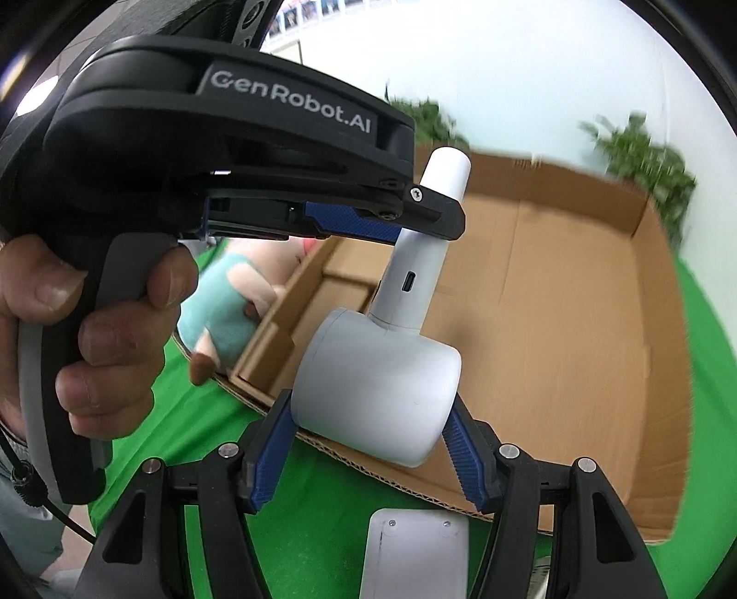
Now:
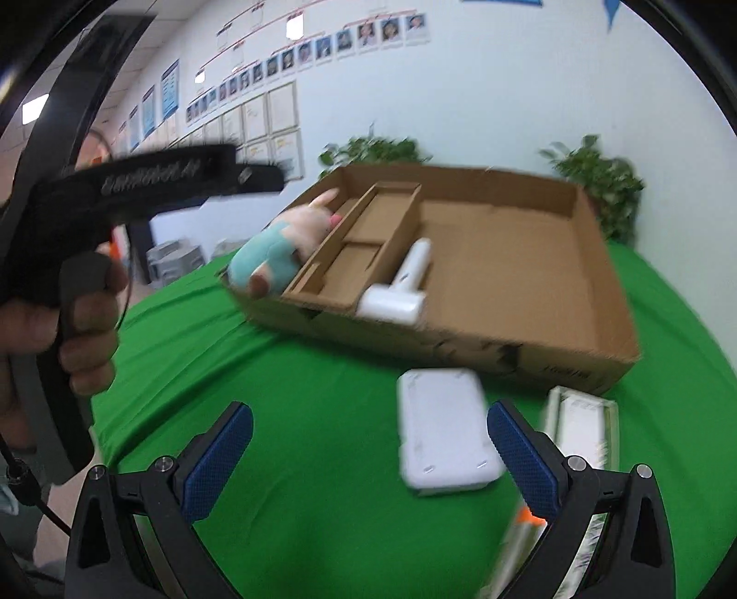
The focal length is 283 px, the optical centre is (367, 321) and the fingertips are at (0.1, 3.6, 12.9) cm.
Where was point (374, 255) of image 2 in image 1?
[364, 301]
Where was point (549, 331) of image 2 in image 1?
[585, 443]
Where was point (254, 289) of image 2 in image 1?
[194, 374]
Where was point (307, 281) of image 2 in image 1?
[262, 354]
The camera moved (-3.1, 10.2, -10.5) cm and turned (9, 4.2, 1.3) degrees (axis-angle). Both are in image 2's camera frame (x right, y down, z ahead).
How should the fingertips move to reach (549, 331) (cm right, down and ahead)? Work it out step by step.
In image 1: (585, 443)
Lens distortion: too large to triangulate
Depth ≈ 24.8 cm
Right of the camera ≈ 18.7 cm
Down from the camera ≈ 1.0 cm
Offset = (right, down, depth) - fingertips = (18.7, 1.0, 24.8) - (0.1, 3.6, 12.9) = (18.6, -2.6, 11.9) cm
Between the fingers? no
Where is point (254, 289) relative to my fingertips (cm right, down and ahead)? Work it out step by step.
In image 1: (194, 374)
Lens distortion: significant, but it mostly cancels in the depth
With the camera's turn undone = (194, 374) rotated by (-9, -4.2, -1.3) degrees = (157, 431)
Disparity in y = 431 - 289 = 142 px
Pixels from centre = 431 - 321 = 110 px
Depth = (focal length × move down - pixels from centre × move ahead) / disparity = (283 × 10.2 - 110 × (-10.5)) / 142 = (2886.6 - (-1155)) / 142 = 4041.6 / 142 = 28.5 cm
Right of the camera ≈ -12.2 cm
Down from the camera ≈ -3.5 cm
Offset = (right, down, depth) - fingertips = (-12.2, -3.5, 28.5) - (0.1, 3.6, 12.9) = (-12.3, -7.1, 15.6) cm
Between the fingers? no
